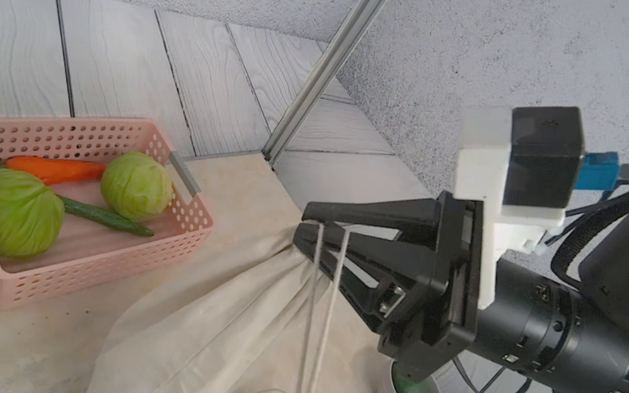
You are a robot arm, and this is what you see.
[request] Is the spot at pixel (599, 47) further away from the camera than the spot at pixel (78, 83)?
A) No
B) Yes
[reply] B)
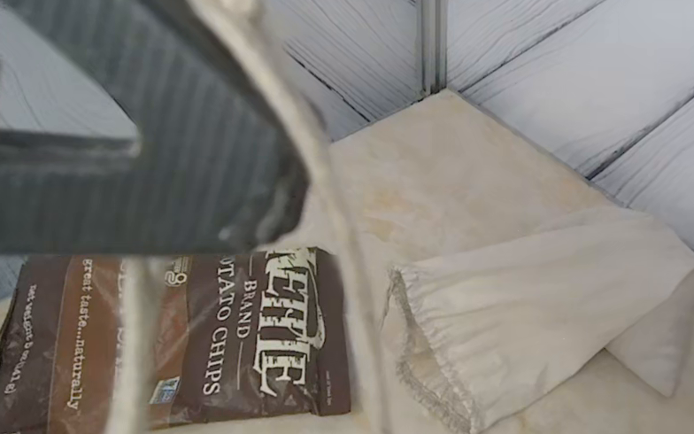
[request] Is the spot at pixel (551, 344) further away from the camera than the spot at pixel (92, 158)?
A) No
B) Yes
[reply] B)
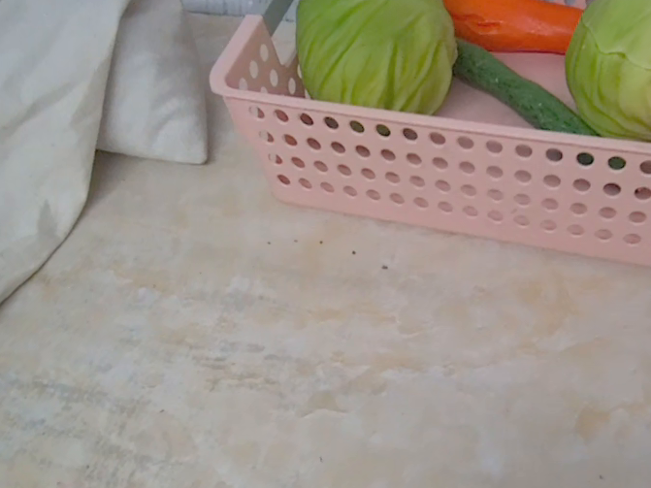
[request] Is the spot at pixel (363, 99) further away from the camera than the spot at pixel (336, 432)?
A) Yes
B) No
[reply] A)
